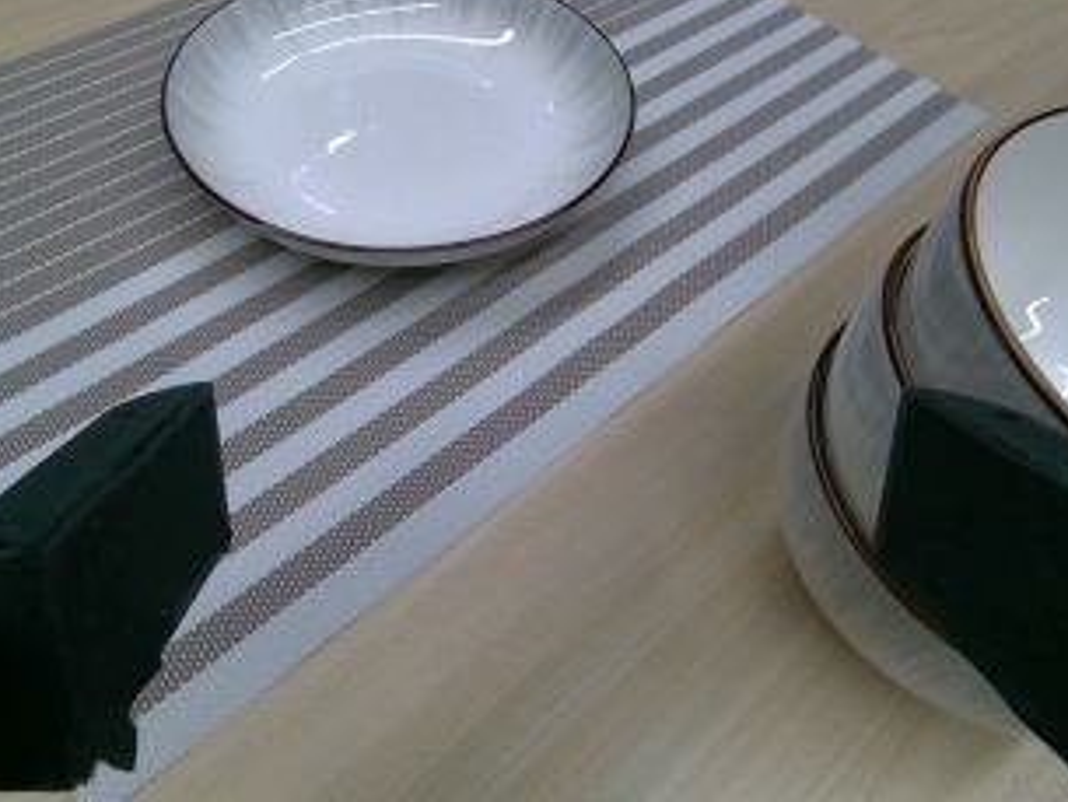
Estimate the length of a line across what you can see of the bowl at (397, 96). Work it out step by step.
True size ≈ 17.7 cm
Edge pixels: (162, 113), (632, 113)
Size in the image = 632 − 162 = 470 px
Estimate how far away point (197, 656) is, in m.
0.203
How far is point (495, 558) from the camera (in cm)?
22.3
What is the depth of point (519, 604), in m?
0.216
